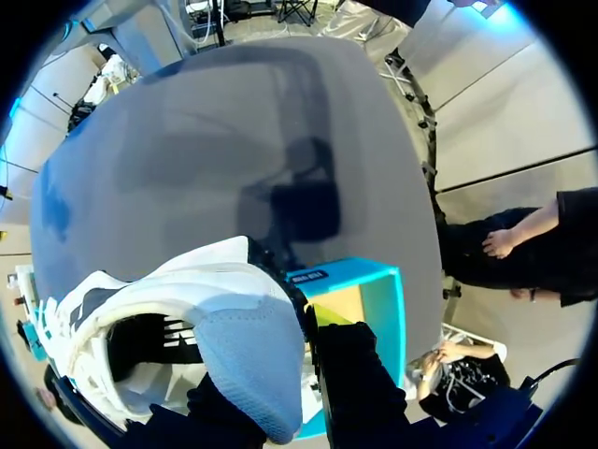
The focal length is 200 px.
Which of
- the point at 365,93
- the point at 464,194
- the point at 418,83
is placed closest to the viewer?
the point at 365,93

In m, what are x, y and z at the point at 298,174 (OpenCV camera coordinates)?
(0.002, -0.104, 0.367)

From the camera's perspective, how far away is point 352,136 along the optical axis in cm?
38.5

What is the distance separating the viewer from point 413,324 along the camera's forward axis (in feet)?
1.25

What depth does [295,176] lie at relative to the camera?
366 mm

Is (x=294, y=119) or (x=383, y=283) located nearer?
(x=383, y=283)

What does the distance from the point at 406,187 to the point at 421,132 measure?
4.606ft

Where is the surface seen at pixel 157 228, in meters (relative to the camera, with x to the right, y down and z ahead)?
(-0.286, 0.000, 0.330)

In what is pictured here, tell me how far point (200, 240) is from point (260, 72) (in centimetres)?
42.0

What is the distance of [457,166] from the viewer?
91.4cm

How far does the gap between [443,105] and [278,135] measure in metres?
1.66

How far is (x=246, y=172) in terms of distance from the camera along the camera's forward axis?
35.6 cm

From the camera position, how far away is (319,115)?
0.38m

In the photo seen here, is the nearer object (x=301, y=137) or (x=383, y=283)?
(x=383, y=283)

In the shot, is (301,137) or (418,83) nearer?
(301,137)

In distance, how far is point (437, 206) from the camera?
3.882ft

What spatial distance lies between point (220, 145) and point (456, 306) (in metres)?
1.87

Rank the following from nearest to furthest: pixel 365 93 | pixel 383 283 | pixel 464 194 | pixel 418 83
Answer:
pixel 383 283 < pixel 365 93 < pixel 464 194 < pixel 418 83

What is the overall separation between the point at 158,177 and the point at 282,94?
328 millimetres

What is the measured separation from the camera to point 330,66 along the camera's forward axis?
0.39 meters

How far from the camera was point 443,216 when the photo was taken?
1.14m

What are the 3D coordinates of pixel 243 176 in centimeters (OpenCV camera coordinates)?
(-10.2, -9.9, 35.5)

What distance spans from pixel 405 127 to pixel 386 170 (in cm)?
16.0
